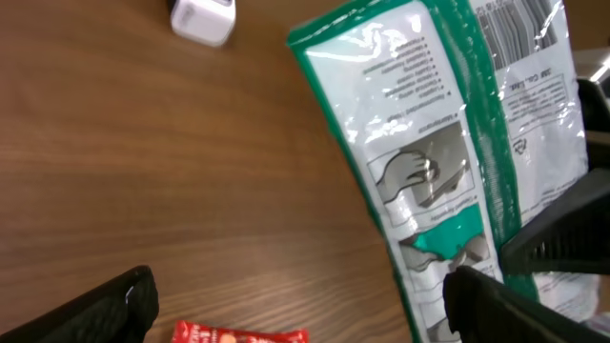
Work out where to send the fingers, relative to themselves, to reach the packet at pixel (185, 329).
Answer:
left by 10.6 centimeters, then down by 17.1 centimeters, then forward by 11.1 centimeters
